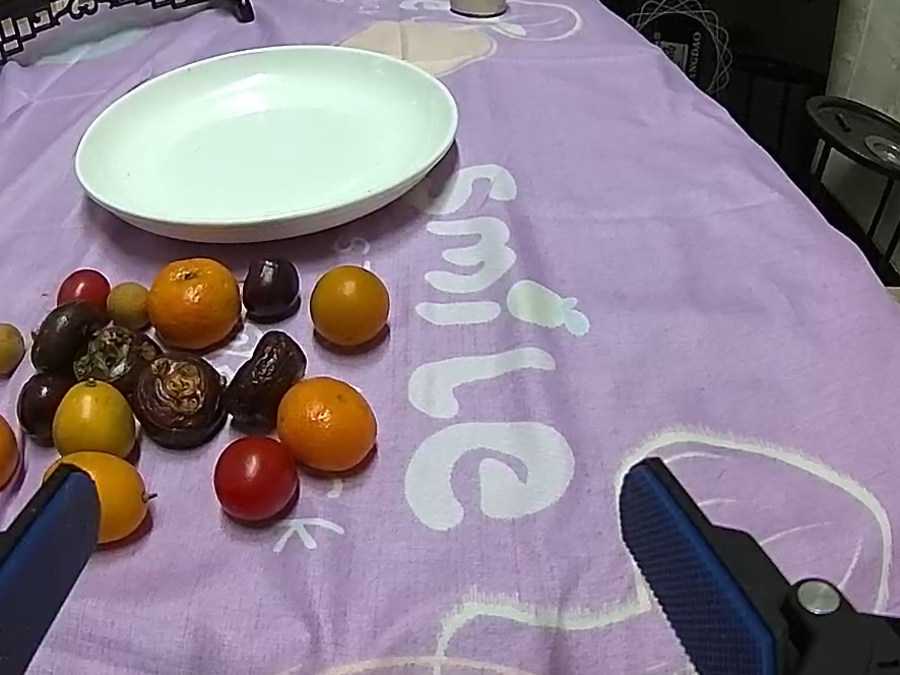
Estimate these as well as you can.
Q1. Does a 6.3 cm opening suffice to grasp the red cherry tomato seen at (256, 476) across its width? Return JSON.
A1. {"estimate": true}

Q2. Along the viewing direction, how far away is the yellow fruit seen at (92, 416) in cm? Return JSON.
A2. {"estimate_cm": 22.7}

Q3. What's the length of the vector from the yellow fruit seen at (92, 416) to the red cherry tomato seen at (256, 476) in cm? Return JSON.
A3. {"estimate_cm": 7.2}

